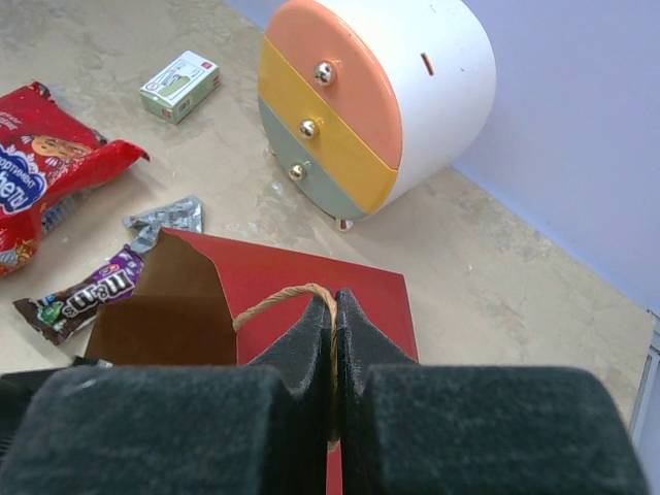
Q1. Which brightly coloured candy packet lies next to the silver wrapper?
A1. The purple and brown M&M's packet

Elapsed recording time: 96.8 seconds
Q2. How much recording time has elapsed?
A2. The elapsed recording time is 96.8 seconds.

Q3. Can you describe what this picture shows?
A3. A dark gripper is at a red paper bag with a twisted handle on a beige surface, with snack packets, a small box and a rounded white container with coloured drawers nearby.

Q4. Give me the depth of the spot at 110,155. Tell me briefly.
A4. Approximately 45.1 cm.

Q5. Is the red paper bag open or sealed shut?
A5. The red paper bag is open.

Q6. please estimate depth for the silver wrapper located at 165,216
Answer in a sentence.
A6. The depth is 47.0 cm.

